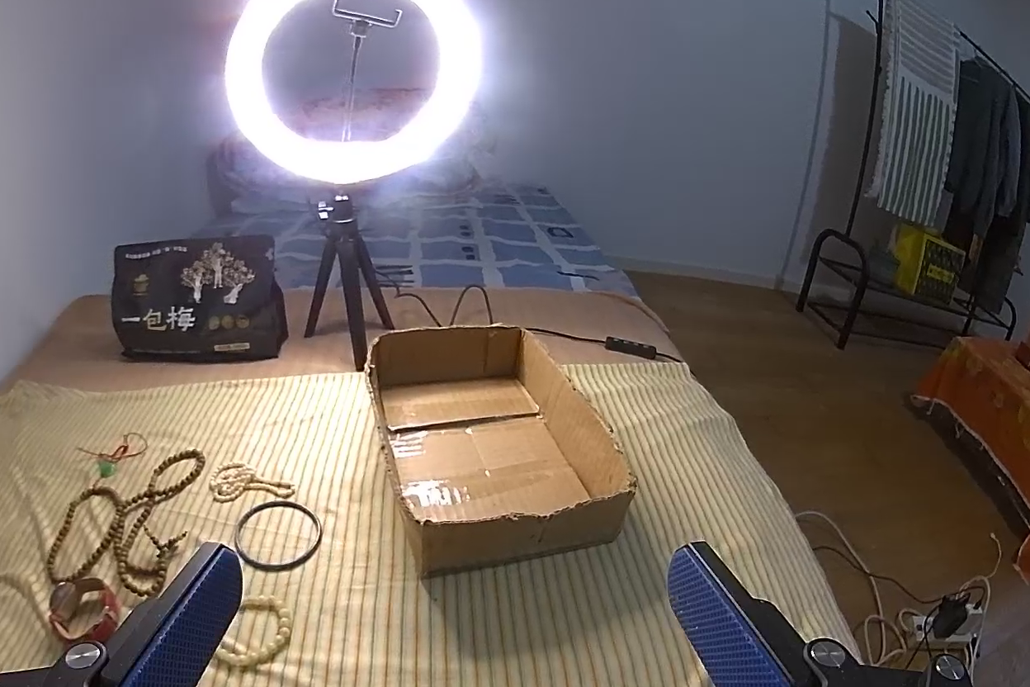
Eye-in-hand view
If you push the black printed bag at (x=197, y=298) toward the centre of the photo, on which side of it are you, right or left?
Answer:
left
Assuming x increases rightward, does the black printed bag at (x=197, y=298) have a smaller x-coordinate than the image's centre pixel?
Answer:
yes
